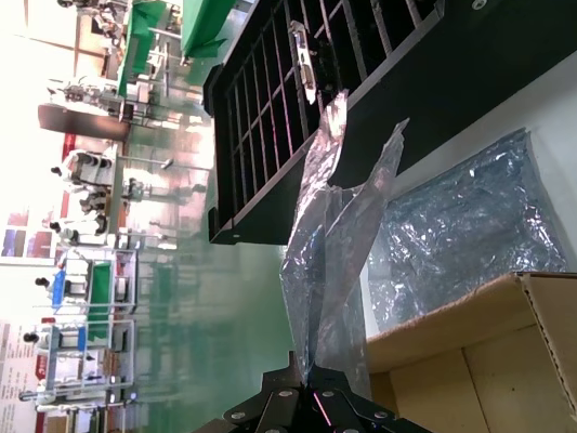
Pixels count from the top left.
<question>Find the distance between the spot at 13,27 and the camera. Use a full sentence.</question>
<answer>Along the camera's viewing axis, the spot at 13,27 is 6.99 m out.</answer>
<question>So how far away from us is the spot at 22,58 in this picture? Use a full sentence.</question>
<answer>The depth at the spot at 22,58 is 7.37 m.</answer>
<question>Is it the spot at 249,169 or the spot at 39,96 that's closer to the camera? Use a full sentence.</question>
<answer>In the depth comparison of the spot at 249,169 and the spot at 39,96, the closer one is the spot at 249,169.</answer>
<question>what is distance between the spot at 249,169 and the spot at 39,96
Use a full sentence.</question>
<answer>From the spot at 249,169 to the spot at 39,96 it is 8.25 m.</answer>
<question>From the camera's point of view, is the spot at 13,107 or the spot at 231,312 farther away? Use a full sentence.</question>
<answer>Ranking the spot at 231,312 and the spot at 13,107 by depth, the farther comes out as the spot at 13,107.</answer>
<question>Along the viewing direction, how far away is the spot at 258,58? Use a full sentence.</question>
<answer>The depth of the spot at 258,58 is 0.70 m.</answer>
<question>Estimate the real-world distance between the spot at 258,58 and the spot at 13,107. Use a full sentence.</question>
<answer>As the crow flies, the spot at 258,58 to the spot at 13,107 is 8.23 m.</answer>
<question>how far is the spot at 13,27 from the spot at 231,312 in real life
Use a full sentence.</question>
<answer>As the crow flies, the spot at 231,312 to the spot at 13,27 is 6.81 m.</answer>
